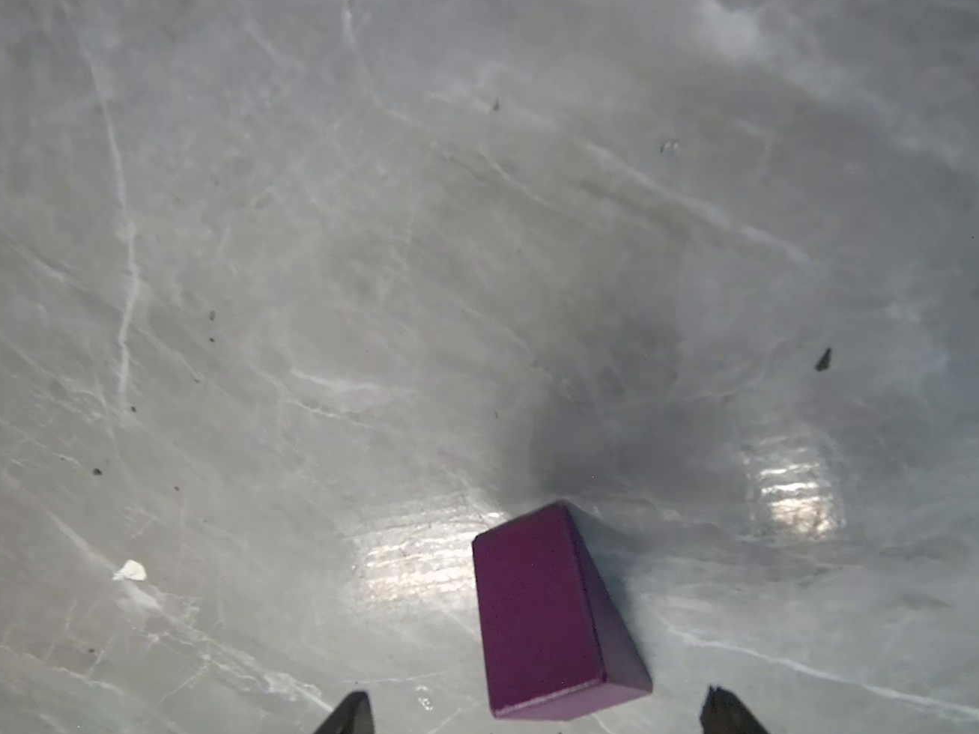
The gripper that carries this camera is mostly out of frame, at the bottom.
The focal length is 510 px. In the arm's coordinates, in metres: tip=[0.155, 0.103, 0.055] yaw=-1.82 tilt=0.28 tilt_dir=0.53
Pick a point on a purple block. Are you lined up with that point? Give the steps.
Purple block: pixel (563, 660)
Going straight down, the gripper lands at: (552, 644)
Offset right in the image ≈ 0.003 m
Offset up in the image ≈ -0.003 m
Image right, in the arm's axes = (cos(yaw), sin(yaw)) = (cos(-1.82), sin(-1.82)) = (-0.247, -0.969)
Image up, in the arm's axes = (-sin(yaw), cos(yaw)) = (0.969, -0.247)
Move = offset right × image right + offset up × image up = 0.003 × (-0.247, -0.969) + (-0.003) × (0.969, -0.247) = (-0.004, -0.002) m
New position = tip + move = (0.155, 0.103) + (-0.004, -0.002) = (0.151, 0.101) m
Length of the move = √((-0.004)² + (-0.002)²) = 0.004 m
Lined up (within 0.02 m)? 0.004 < 0.02, so yes
